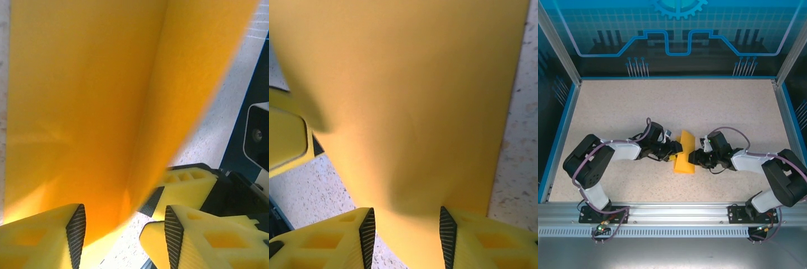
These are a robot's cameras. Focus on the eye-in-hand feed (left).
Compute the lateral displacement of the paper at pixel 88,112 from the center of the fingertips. left by 1.9cm
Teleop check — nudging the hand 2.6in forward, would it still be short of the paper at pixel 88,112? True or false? false
